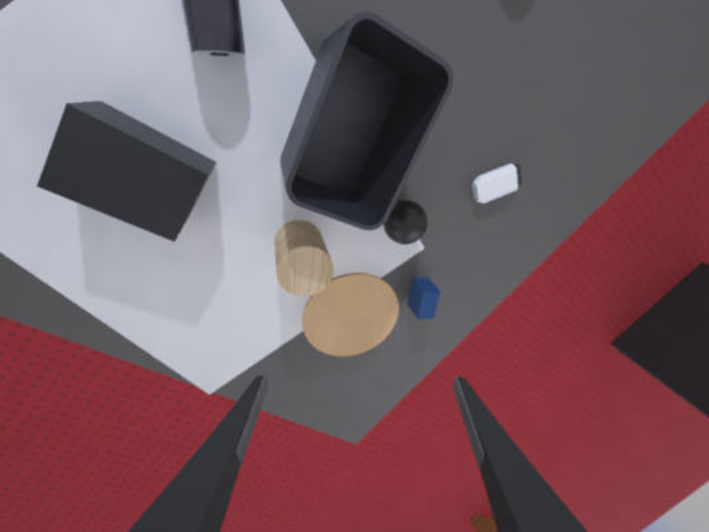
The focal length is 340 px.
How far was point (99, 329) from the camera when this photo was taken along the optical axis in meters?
0.30

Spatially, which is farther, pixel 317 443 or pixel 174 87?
pixel 317 443

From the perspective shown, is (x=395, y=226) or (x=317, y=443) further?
(x=317, y=443)

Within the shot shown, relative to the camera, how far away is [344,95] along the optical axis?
0.829ft

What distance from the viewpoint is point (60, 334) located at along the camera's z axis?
0.29 metres

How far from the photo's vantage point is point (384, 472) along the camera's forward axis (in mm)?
1671

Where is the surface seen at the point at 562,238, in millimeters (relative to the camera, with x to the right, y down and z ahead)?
(239, -33, 378)

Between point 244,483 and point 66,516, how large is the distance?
619 mm

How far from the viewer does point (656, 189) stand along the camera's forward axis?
124.6cm

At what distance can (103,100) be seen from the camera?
22.4 cm

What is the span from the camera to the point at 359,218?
231 mm

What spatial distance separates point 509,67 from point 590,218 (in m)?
1.22

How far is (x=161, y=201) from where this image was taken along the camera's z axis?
0.720ft

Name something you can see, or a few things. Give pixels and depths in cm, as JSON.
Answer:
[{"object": "bin", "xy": [363, 120], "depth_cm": 26.5}, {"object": "ball", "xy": [406, 222], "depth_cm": 27.8}, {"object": "plug", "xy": [496, 183], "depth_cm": 31.1}, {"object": "cylinder", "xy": [301, 258], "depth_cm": 24.9}, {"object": "block", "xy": [423, 298], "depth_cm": 33.3}, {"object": "coaster", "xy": [351, 314], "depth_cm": 35.1}]

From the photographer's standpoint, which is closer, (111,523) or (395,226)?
(395,226)

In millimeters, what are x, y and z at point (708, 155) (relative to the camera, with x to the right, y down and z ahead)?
(1348, -423, 1230)

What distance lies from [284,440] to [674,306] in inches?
71.98

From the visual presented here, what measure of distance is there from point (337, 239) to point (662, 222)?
5.400 ft
